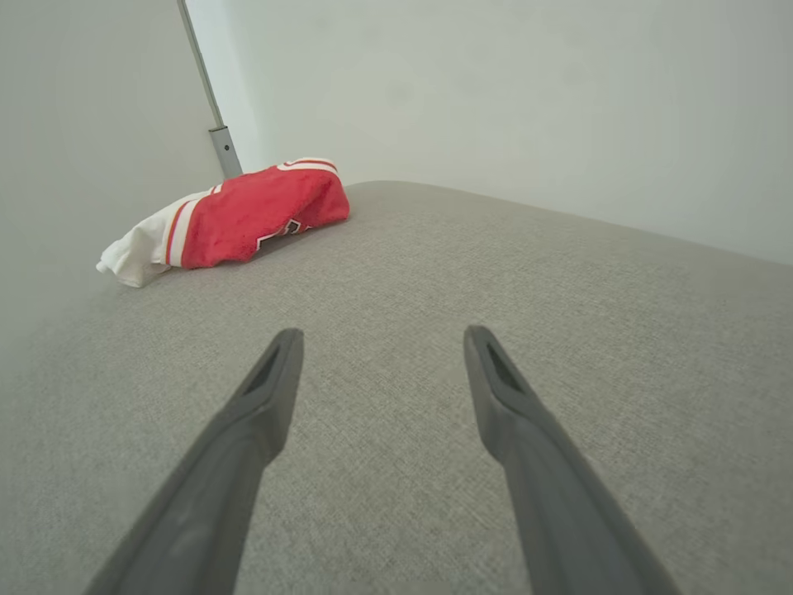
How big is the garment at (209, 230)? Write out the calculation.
True size ≈ 22.1 cm
Opposite edges: (104, 272), (340, 180)
Size in pixels = √((340 − 104)² + (272 − 180)²) = 253 px
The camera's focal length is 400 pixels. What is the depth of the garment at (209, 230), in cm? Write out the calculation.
Depth = focal length × true size / size in pixels = 400 × 22.1 / 253 = 34.9 cm
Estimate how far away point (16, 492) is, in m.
0.21
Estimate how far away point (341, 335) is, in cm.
24.4
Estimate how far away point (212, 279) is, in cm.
34.0
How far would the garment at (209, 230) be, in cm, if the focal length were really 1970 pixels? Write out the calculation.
Depth = focal length × true size / size in pixels = 1970 × 22.1 / 253 = 172.1 cm
